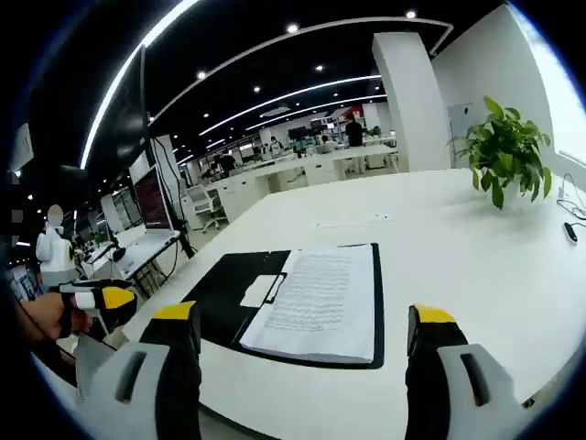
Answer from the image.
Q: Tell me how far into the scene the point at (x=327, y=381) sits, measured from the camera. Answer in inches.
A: About 8.2 inches from the camera.
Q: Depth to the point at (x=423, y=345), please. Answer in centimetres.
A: 8.7 centimetres.
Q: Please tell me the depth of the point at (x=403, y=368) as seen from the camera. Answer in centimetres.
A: The point at (x=403, y=368) sits about 19.4 centimetres away.
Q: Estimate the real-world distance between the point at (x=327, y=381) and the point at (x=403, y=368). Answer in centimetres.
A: Around 11.3 centimetres.
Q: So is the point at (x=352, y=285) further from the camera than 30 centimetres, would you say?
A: Yes
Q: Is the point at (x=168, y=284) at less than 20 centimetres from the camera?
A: No
